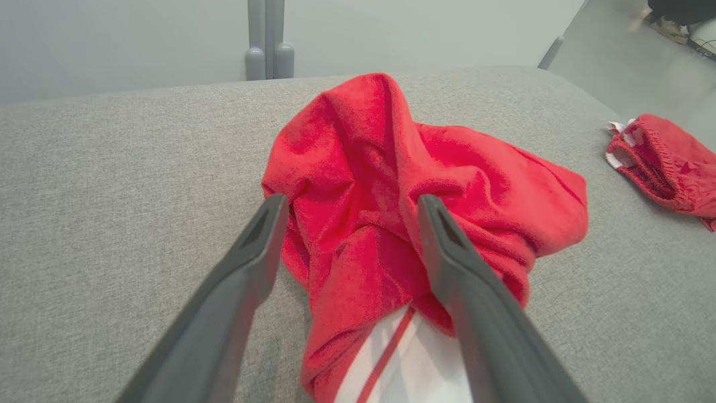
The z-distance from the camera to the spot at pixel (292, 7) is 53 cm.
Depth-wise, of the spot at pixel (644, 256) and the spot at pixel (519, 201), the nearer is the spot at pixel (519, 201).
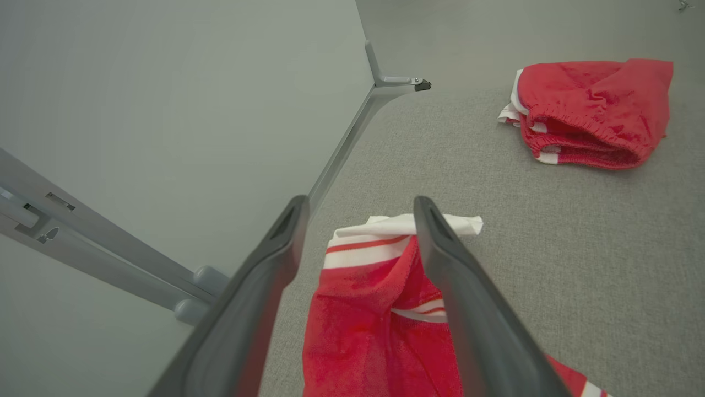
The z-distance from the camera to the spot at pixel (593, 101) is 24 cm.
